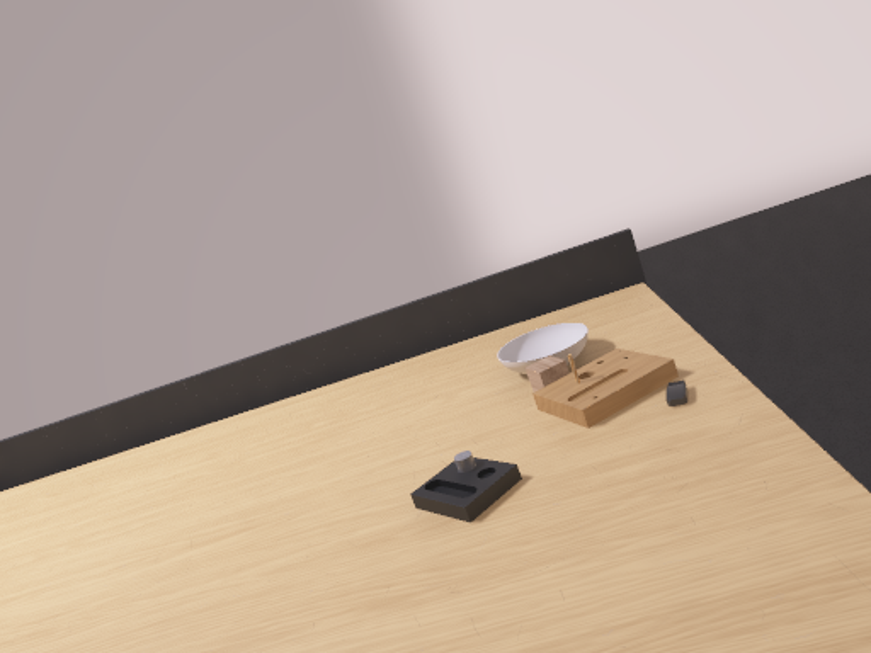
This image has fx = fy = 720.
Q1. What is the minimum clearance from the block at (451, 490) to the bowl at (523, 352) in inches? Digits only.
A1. 9.3

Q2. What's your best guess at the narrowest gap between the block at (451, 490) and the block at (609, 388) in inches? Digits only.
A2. 4.8

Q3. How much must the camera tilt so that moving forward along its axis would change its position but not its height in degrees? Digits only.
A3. 14

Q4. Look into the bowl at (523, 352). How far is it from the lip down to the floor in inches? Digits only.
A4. 1.6

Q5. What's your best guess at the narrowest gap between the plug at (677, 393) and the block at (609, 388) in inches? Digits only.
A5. 0.9

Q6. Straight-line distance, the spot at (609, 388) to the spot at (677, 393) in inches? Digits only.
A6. 3.4

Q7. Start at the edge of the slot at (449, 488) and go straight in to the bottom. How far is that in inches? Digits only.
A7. 0.4

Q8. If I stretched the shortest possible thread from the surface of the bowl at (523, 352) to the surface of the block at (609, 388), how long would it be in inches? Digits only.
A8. 2.1

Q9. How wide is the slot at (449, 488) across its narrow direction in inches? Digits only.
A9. 0.9

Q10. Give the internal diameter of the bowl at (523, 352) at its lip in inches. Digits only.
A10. 5.8

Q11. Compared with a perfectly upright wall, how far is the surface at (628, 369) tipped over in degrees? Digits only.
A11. 87

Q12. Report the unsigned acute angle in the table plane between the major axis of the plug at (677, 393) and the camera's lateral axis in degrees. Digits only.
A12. 71

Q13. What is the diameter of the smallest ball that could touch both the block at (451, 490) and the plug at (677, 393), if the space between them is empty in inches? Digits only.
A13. 8.0

